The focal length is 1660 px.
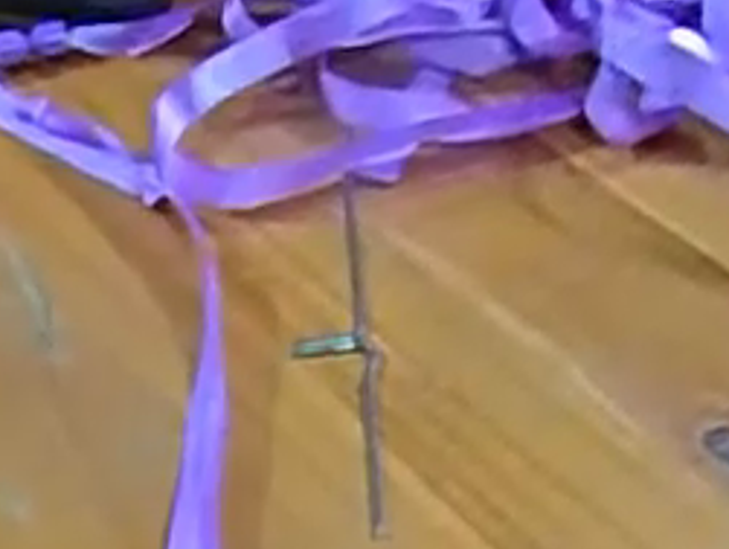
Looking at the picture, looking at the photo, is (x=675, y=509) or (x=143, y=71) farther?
(x=143, y=71)

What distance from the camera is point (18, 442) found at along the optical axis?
0.293 meters

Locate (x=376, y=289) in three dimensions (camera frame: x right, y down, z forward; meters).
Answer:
(0.002, 0.003, 0.326)

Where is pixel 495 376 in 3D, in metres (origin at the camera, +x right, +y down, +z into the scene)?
(0.024, 0.019, 0.304)

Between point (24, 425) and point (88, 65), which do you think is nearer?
point (24, 425)

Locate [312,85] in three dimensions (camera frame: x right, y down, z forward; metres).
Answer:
(-0.012, -0.044, 0.387)

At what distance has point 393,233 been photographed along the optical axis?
0.341 metres

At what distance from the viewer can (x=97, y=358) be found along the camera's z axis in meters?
0.313

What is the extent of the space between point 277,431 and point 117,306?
0.164 feet

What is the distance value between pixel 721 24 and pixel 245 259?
0.121 meters

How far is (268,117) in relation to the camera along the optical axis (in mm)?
384

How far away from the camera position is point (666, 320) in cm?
31.5

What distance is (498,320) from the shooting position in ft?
1.037

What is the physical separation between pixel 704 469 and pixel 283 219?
0.110 meters

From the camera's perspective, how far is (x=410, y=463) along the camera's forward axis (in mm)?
289

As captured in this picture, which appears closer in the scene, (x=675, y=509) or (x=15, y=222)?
(x=675, y=509)

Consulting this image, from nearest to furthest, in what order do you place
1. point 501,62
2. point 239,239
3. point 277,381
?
point 277,381 → point 239,239 → point 501,62

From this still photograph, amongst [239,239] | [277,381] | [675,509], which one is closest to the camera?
[675,509]

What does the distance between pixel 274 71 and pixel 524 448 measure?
13.3 centimetres

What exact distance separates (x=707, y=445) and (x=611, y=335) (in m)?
0.034

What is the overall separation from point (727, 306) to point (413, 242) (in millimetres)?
64

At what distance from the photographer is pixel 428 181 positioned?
1.178ft

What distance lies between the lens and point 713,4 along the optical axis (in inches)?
14.79
